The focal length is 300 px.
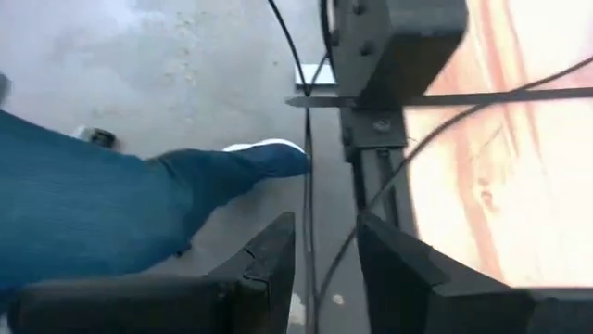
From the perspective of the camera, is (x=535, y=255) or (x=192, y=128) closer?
(x=535, y=255)

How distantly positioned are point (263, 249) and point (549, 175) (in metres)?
0.14

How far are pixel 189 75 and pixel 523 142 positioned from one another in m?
1.02

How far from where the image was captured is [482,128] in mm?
143

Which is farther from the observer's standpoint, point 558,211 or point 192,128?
point 192,128

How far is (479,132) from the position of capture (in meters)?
0.14

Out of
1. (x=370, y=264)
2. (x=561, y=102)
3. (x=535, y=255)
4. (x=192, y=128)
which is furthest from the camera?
(x=192, y=128)

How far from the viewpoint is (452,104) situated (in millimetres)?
145

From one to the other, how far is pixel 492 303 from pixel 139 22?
1.28 metres

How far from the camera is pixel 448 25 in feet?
0.30

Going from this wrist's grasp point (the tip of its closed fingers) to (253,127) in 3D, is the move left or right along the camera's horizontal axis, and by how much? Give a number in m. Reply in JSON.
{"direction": "left", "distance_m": 0.155}

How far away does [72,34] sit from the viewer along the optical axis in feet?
3.31

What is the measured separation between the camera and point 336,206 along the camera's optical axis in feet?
2.73

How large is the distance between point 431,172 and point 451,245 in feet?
0.11

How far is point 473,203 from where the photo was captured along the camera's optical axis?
0.13 metres

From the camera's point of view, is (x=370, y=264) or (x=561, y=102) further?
(x=561, y=102)

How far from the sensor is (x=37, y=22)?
101.2 cm

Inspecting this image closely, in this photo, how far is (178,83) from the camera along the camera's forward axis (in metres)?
0.99

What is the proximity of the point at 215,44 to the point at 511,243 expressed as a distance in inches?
42.99

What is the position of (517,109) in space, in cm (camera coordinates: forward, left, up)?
(14.8, -10.9, 2.9)

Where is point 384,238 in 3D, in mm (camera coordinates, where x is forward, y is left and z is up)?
(80, -23, -19)

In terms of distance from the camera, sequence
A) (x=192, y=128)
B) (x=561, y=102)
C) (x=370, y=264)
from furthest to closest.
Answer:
(x=192, y=128) → (x=561, y=102) → (x=370, y=264)

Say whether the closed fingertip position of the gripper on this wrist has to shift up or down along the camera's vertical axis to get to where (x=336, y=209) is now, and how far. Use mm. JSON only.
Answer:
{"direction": "down", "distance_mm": 94}

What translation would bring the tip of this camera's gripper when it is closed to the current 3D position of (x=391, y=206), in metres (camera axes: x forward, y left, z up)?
(0.020, -0.030, 0.002)

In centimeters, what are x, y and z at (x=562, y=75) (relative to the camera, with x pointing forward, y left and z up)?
(15.7, -14.0, 4.9)

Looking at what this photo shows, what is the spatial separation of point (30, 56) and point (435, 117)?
4.287 ft

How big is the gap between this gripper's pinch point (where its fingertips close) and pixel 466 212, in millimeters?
66
